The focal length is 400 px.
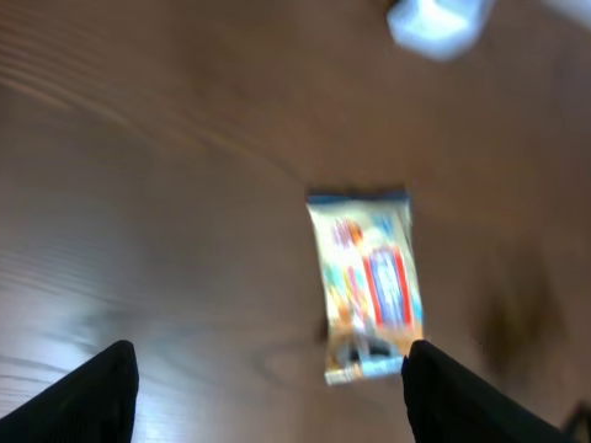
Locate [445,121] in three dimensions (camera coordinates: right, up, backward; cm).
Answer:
(19.3, 13.0, -53.2)

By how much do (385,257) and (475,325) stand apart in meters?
0.21

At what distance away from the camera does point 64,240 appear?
37.8cm

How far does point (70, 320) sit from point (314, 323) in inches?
10.65

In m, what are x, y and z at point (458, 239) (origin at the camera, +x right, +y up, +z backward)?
(0.220, -0.024, -0.558)

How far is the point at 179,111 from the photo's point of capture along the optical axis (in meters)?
0.41

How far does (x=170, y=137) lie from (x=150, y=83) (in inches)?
2.25

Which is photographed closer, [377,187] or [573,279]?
[377,187]

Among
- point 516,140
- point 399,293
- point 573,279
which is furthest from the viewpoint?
point 573,279

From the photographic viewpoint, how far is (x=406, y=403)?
0.09 metres

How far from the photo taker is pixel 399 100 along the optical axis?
1.654 feet

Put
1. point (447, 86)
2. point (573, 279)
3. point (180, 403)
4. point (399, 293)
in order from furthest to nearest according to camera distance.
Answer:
point (573, 279)
point (447, 86)
point (399, 293)
point (180, 403)

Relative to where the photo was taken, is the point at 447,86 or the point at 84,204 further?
the point at 447,86

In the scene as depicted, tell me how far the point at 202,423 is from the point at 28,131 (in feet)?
1.18

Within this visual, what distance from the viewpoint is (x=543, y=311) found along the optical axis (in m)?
0.63

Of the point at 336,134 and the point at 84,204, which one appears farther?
the point at 336,134

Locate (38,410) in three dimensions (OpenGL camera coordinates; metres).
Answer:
(-0.042, -0.031, -0.062)

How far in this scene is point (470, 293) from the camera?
575 millimetres

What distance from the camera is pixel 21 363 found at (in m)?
0.37

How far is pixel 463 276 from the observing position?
22.30 inches

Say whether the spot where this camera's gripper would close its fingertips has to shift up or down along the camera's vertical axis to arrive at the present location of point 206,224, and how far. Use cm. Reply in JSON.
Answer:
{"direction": "up", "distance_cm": 3.1}

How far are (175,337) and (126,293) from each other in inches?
2.87

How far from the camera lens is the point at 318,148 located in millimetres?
470

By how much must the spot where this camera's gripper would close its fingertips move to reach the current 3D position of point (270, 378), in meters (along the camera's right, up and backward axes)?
(-0.023, -0.153, -0.379)

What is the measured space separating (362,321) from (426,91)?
298 mm

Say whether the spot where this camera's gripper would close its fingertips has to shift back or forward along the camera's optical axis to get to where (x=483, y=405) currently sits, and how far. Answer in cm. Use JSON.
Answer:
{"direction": "back", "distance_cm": 2.8}

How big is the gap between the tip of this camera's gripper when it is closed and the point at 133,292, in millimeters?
354
